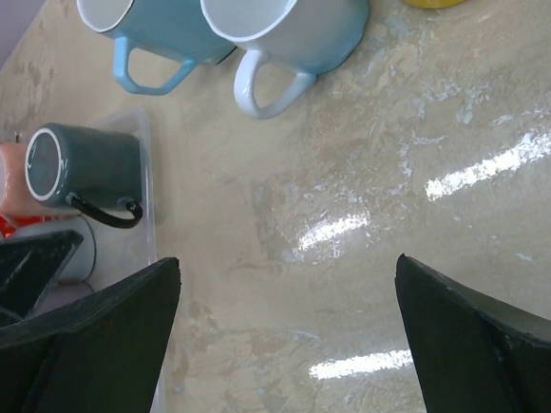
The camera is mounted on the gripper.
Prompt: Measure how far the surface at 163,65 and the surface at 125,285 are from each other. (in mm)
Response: 349 mm

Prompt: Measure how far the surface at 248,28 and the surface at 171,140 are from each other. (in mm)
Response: 171 mm

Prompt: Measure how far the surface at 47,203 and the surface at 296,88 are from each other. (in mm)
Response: 269 mm

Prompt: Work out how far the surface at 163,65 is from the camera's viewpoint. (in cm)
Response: 40.4 cm

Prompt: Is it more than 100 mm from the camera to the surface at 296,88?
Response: yep

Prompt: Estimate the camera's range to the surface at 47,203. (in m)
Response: 0.370 m

